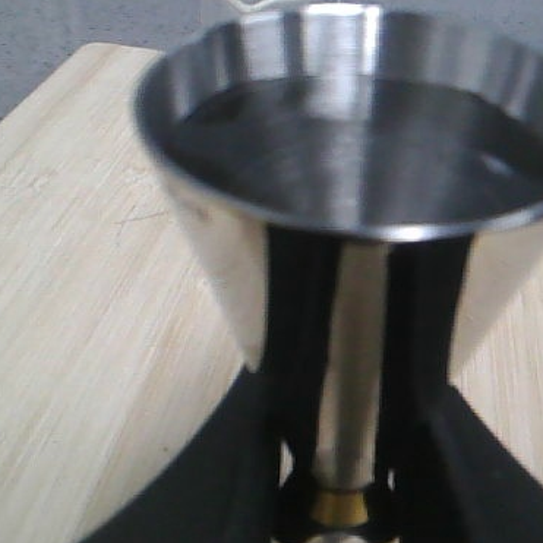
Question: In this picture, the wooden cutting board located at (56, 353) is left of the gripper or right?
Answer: Left.

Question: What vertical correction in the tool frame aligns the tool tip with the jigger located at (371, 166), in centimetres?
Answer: Up by 4 centimetres.

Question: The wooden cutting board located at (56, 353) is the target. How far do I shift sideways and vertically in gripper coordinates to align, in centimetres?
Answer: Left by 7 centimetres, down by 3 centimetres.

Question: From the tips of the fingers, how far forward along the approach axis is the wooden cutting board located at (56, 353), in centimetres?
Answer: 7 centimetres.

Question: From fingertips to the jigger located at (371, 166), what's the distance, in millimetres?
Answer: 40 millimetres.

